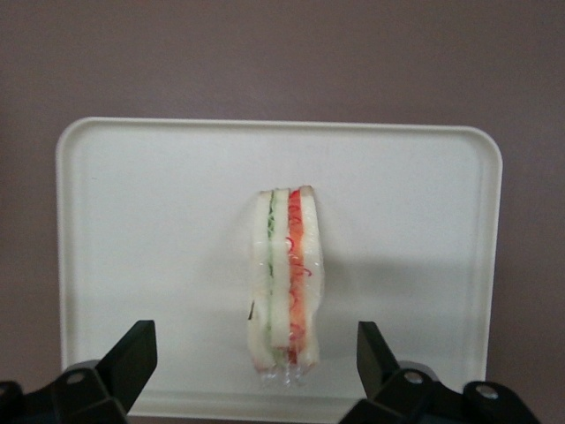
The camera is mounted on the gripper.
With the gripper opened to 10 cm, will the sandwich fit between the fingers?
Yes

